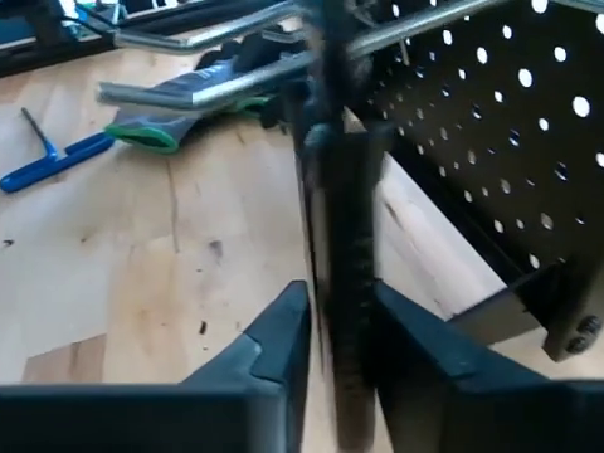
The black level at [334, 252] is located 3.7 cm from the end effector's fingertips.
